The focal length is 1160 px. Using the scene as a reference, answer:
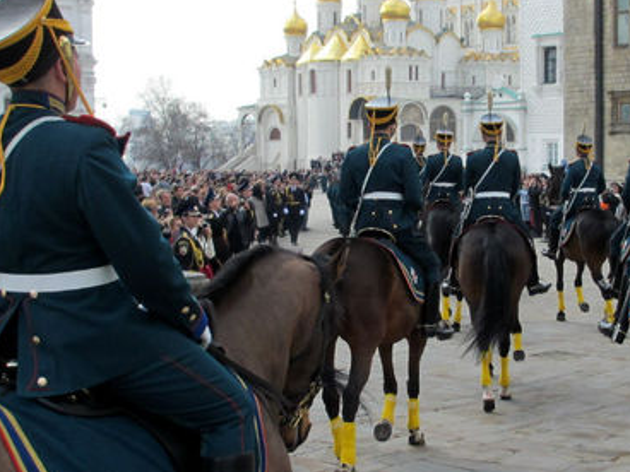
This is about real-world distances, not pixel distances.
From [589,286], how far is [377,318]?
12638 mm

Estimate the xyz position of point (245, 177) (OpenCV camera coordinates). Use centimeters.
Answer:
(-186, -162, 3205)

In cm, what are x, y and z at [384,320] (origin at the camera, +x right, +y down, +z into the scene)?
(50, 61, 831)

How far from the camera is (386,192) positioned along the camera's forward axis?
8735 mm

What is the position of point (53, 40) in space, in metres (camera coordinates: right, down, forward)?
(-0.77, -0.58, 3.53)

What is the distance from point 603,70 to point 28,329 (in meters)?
30.8

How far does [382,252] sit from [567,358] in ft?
16.9

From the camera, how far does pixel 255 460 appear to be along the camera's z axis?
3559mm

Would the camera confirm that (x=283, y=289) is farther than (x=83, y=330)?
Yes

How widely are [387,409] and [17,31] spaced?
597cm

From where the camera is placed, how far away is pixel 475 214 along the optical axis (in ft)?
39.9

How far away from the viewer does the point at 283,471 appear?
3.90 m

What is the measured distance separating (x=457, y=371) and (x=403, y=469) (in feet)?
13.7

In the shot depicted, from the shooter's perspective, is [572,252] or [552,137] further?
[552,137]

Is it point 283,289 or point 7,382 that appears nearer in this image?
point 7,382

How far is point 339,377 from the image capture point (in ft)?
16.6

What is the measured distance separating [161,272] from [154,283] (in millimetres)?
35

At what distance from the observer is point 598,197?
15.7 m

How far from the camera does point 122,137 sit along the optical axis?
3.67 m

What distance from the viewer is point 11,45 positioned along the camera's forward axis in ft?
11.4

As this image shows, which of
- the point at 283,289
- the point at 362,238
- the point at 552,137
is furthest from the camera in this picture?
the point at 552,137

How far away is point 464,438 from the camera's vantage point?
361 inches

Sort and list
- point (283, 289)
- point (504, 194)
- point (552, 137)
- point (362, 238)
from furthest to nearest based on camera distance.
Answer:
point (552, 137) > point (504, 194) > point (362, 238) > point (283, 289)
